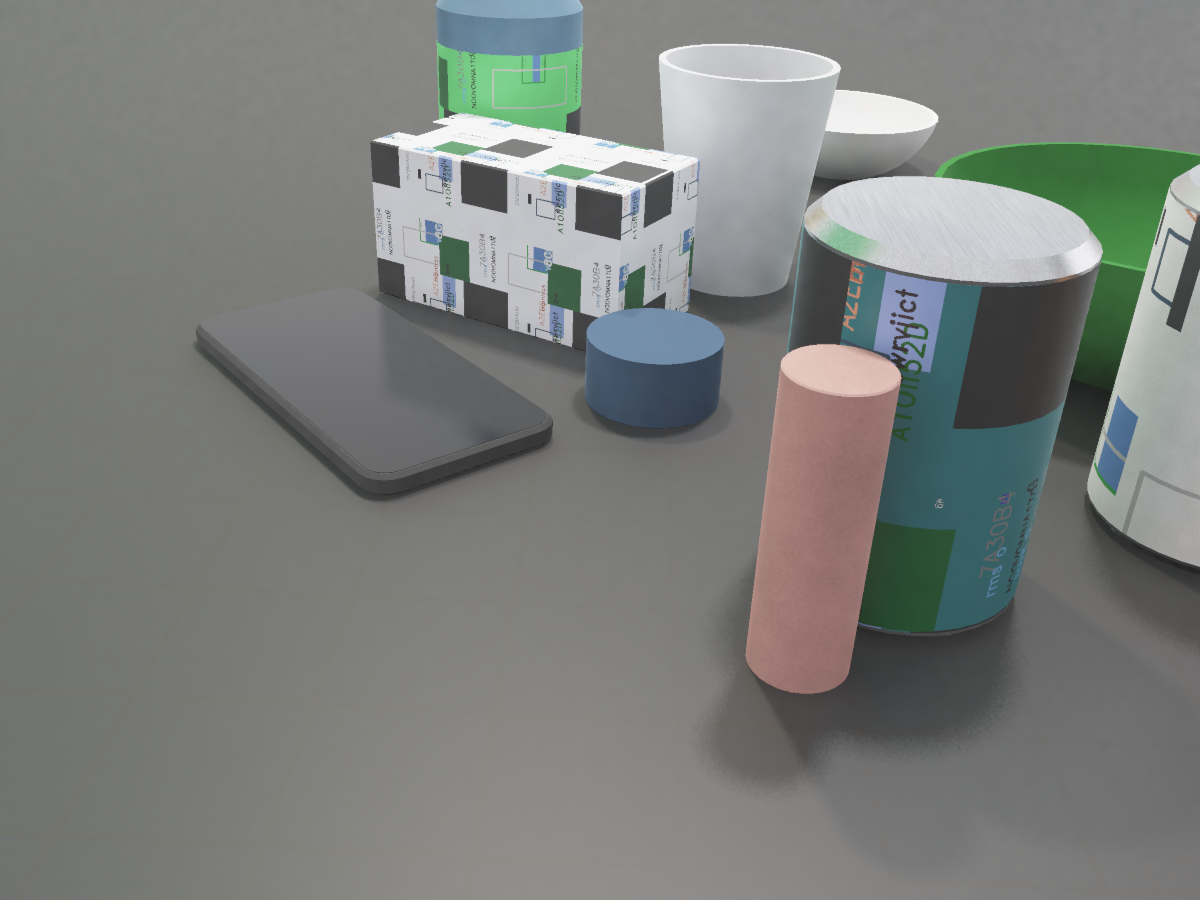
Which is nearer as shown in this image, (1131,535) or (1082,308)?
(1082,308)

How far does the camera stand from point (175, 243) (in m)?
0.574

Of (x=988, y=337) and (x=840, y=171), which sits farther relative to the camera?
(x=840, y=171)

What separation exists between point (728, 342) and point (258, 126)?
425 millimetres

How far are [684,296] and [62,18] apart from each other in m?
0.835

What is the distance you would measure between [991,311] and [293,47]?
86.0cm

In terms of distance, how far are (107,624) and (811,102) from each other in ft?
1.124

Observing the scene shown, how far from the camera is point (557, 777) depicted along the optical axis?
274 millimetres

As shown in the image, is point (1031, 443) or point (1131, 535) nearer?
point (1031, 443)

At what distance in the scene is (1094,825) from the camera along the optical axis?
26.7cm

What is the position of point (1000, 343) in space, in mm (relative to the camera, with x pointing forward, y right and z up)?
(277, 94, 25)

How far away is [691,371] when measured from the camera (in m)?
0.417

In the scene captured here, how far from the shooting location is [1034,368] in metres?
0.284

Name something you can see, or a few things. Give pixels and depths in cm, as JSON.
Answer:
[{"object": "box", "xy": [531, 224], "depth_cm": 46.8}, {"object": "cap", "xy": [653, 367], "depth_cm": 41.3}]

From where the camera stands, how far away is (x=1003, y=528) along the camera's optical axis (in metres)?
0.308

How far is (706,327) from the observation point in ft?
1.451

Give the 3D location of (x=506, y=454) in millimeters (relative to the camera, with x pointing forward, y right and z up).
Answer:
(401, -32, -2)

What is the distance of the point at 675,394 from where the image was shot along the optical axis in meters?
0.420
